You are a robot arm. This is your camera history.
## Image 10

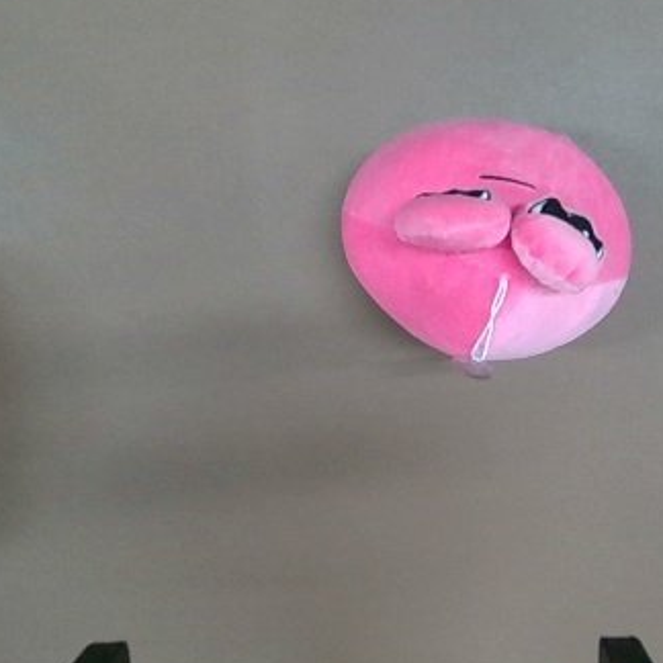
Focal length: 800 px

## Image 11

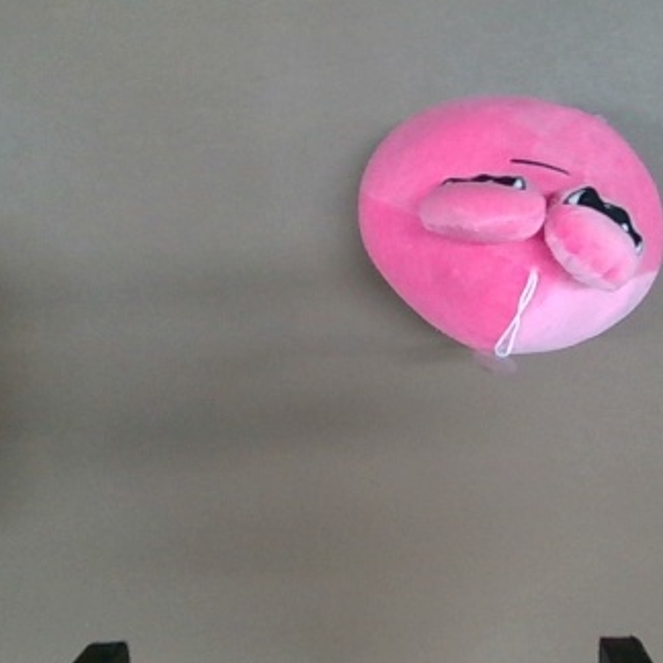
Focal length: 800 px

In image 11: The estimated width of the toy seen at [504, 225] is 174 millimeters.
